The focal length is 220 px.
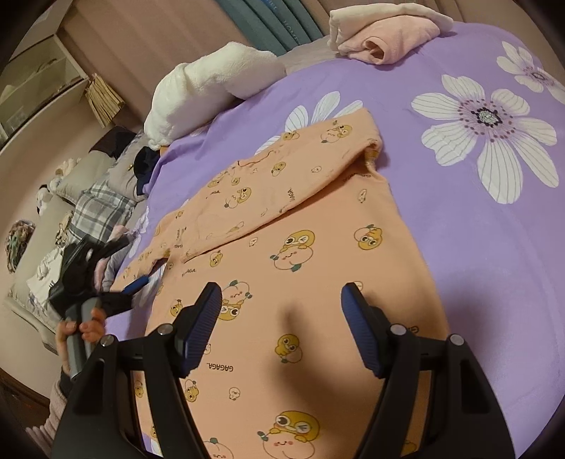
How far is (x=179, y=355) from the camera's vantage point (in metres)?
0.066

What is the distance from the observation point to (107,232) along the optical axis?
2.327 ft

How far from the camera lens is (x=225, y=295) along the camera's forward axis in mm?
223

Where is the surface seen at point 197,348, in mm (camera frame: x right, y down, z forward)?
(-36, 50, 77)

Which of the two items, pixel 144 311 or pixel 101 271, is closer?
pixel 144 311

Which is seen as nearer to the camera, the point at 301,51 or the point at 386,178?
the point at 386,178

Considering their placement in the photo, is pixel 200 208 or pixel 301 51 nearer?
pixel 200 208

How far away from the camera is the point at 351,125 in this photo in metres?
0.275

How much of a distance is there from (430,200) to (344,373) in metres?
0.156

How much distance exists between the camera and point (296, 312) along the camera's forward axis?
0.548 feet

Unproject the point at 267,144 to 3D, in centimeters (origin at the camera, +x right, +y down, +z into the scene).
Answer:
(-3.2, -17.3, 40.9)

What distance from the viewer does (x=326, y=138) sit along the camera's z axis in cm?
29.2

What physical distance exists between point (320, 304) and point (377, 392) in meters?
0.082

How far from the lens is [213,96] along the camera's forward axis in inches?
17.95

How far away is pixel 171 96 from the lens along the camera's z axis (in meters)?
0.422

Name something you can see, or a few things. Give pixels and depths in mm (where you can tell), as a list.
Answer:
- purple bedspread (476, 230)
- white blanket (212, 88): 428 mm
- orange shirt (282, 226): 240 mm

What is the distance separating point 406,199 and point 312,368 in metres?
0.161

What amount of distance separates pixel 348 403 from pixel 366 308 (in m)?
0.077
